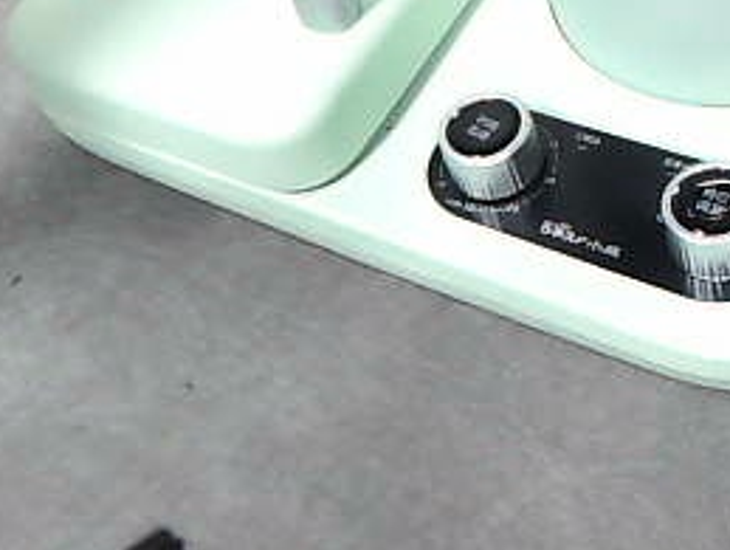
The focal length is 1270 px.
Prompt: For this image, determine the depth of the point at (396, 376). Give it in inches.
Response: Roughly 18.6 inches.

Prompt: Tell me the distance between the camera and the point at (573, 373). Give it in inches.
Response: It's 17.7 inches away.

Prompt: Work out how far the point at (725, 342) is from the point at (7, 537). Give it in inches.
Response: Around 10.9 inches, point to point.

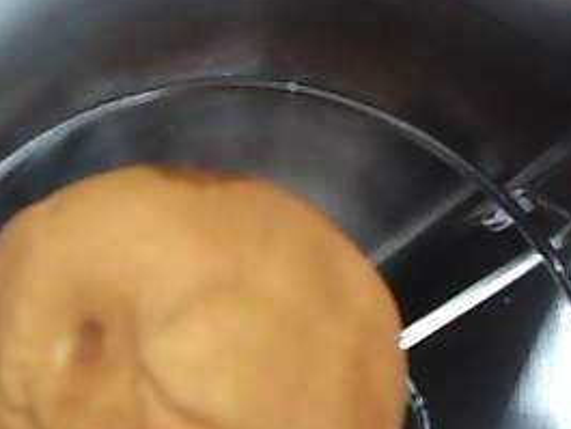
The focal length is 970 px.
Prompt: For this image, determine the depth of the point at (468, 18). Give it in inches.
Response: Roughly 5.5 inches.

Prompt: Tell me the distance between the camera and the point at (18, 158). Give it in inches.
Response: It's 6.2 inches away.

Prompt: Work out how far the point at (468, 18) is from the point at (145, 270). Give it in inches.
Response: Around 2.9 inches, point to point.

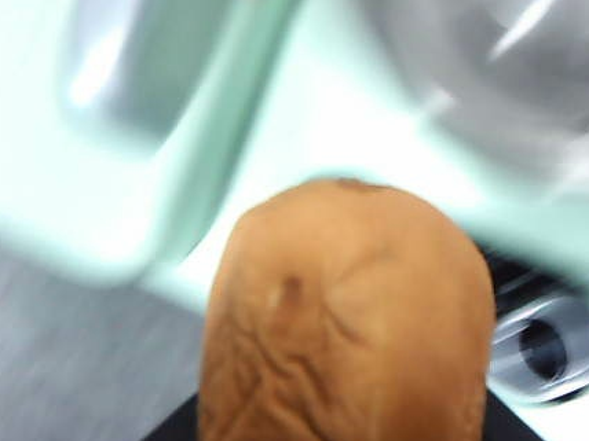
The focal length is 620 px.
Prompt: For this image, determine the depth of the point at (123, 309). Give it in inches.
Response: Roughly 12.7 inches.

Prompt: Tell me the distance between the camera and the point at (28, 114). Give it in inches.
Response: It's 9.1 inches away.

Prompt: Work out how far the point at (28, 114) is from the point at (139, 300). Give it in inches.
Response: Around 4.7 inches, point to point.

